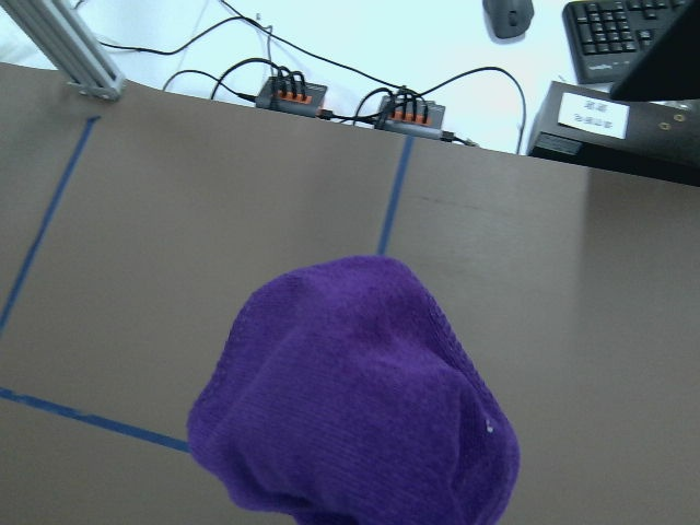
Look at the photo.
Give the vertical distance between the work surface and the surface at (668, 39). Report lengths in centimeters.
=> The surface at (668, 39) is 13.5 cm above the work surface.
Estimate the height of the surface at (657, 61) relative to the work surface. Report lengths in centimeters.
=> Measured up from the work surface, the surface at (657, 61) is at 10.4 cm.
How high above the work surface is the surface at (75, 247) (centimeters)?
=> The surface at (75, 247) is 0.0 cm above the work surface.
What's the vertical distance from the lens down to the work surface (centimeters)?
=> The lens's height over the work surface is 53.1 cm.
